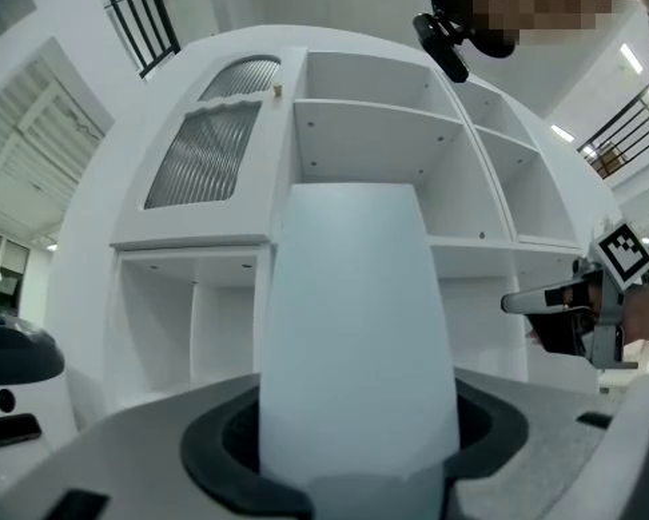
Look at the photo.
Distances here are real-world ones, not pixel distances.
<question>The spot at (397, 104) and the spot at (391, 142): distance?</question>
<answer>32.1 centimeters</answer>
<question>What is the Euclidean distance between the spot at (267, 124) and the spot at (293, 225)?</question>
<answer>32.3 centimeters</answer>
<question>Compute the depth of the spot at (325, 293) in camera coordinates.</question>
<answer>9.1 centimeters</answer>
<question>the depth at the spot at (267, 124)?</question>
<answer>32.6 centimeters</answer>
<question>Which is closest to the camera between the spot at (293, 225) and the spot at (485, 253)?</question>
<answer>The spot at (293, 225)</answer>
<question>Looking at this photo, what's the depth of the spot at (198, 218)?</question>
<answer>26.9 centimeters</answer>
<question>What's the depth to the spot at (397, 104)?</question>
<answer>60.5 centimeters</answer>
